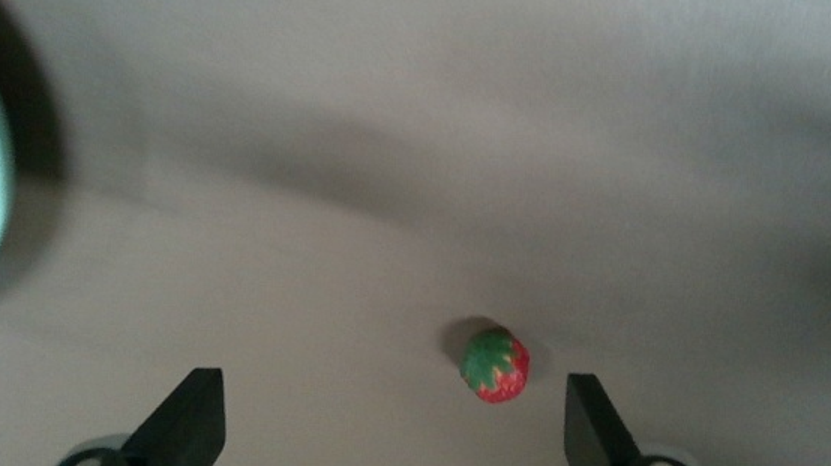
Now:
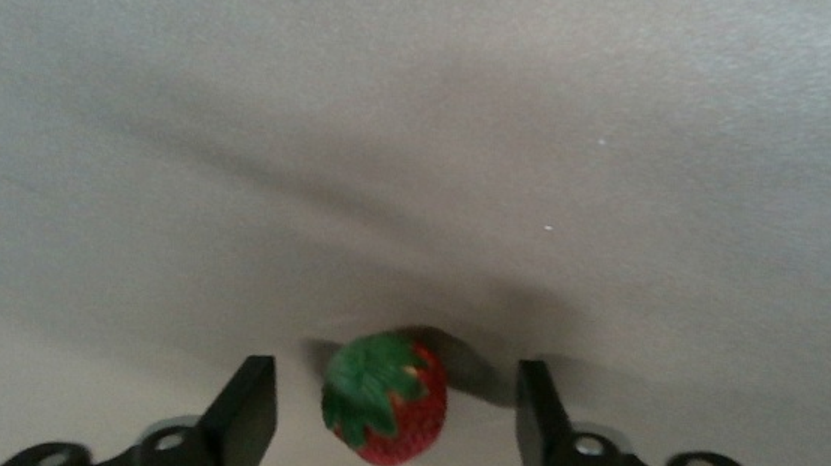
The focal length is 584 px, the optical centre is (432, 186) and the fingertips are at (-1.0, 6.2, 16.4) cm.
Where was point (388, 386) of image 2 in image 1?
[494, 365]
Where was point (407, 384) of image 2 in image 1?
[504, 365]
